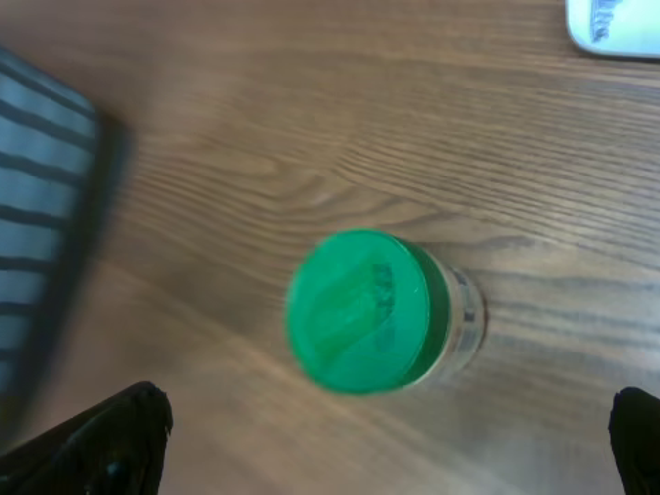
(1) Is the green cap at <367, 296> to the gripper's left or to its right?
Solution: left
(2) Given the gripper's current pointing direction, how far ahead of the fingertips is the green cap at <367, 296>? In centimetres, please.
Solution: 7.9
